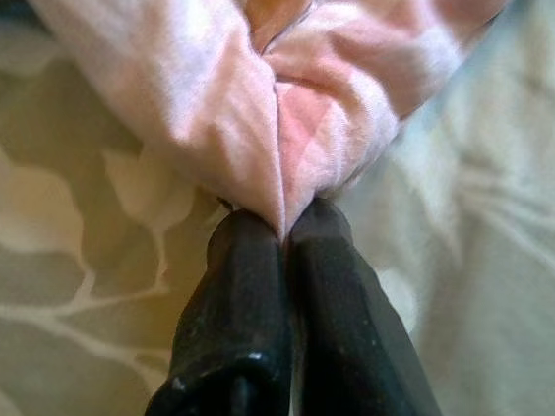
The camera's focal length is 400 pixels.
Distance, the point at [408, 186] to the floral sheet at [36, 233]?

Approx. 9.9 centimetres.

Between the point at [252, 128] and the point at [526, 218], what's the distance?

Approx. 8.2 centimetres.

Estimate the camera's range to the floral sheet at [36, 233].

Approx. 10.2 centimetres.

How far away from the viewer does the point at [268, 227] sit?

Approx. 7.9 centimetres.

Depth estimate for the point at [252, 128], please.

Approx. 8.3 centimetres.

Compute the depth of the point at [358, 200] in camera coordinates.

Approx. 10.1 centimetres.

